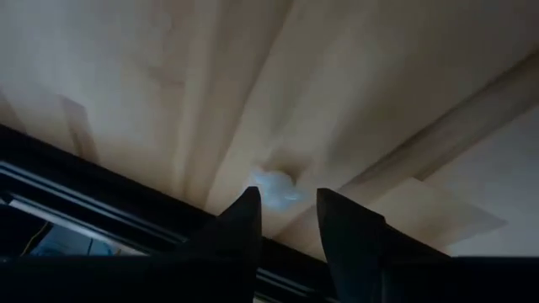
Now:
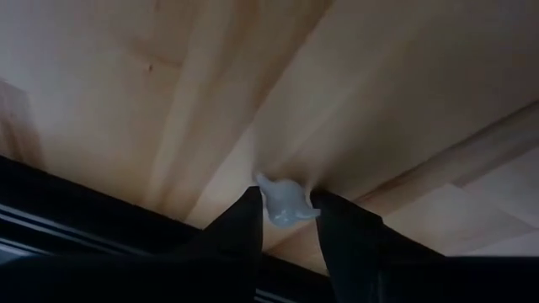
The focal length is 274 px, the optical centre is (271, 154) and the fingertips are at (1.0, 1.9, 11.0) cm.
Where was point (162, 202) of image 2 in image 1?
[184, 192]
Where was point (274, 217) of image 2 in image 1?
[271, 202]
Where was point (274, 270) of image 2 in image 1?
[281, 255]
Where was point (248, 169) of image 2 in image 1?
[247, 162]
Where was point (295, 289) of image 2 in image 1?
[300, 274]
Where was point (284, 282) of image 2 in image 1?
[290, 267]
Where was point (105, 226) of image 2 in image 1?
[144, 211]
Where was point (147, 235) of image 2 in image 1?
[175, 219]
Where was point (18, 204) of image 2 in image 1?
[86, 192]
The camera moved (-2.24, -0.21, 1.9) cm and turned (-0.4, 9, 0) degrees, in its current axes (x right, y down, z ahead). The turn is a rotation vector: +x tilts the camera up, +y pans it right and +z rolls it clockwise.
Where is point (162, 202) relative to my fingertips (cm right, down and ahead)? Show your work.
Same point in image 1: (184, 192)
Lens distortion: small
Without the rotation = (184, 192) rotated by (0.4, -9, 0) degrees = (134, 192)
Parallax in x = 134 - 162 = -28 px
Pixels from centre = 134 - 271 = -137 px
Depth = (focal length * move right - pixels from centre * move ahead) / parallax = (274 * (-2.24) - (-137) * 1.9) / (-28) = (-613.76 - (-260.3)) / (-28) = -353.46 / (-28) = 12.6 cm
Right of the camera = (x - centre x) * depth / focal length = (162 - 271) * 12.6 / 274 = -5.0 cm
Down from the camera = (y - centre y) * depth / focal length = (202 - 154) * 12.6 / 274 = 2.2 cm
From the fingertips = (right, down, depth) - fingertips = (-5.0, 2.2, 12.6) - (1.0, 1.9, 11.0) = (-6.0, 0.3, 1.6) cm
Between the fingers? no
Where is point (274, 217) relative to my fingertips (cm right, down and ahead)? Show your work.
Same point in image 1: (271, 202)
Lens distortion: small
Without the rotation = (271, 202) rotated by (0.4, -9, 0) degrees = (228, 201)
Parallax in x = 228 - 274 = -46 px
Pixels from centre = 228 - 271 = -43 px
Depth = (focal length * move right - pixels from centre * move ahead) / parallax = (274 * (-2.24) - (-43) * 1.9) / (-46) = (-613.76 - (-81.7)) / (-46) = -532.06 / (-46) = 11.6 cm
Right of the camera = (x - centre x) * depth / focal length = (274 - 271) * 11.6 / 274 = 0.1 cm
Down from the camera = (y - centre y) * depth / focal length = (217 - 154) * 11.6 / 274 = 2.7 cm
From the fingertips = (right, down, depth) - fingertips = (0.1, 2.7, 11.6) - (1.0, 1.9, 11.0) = (-0.9, 0.8, 0.6) cm
Between the fingers? yes
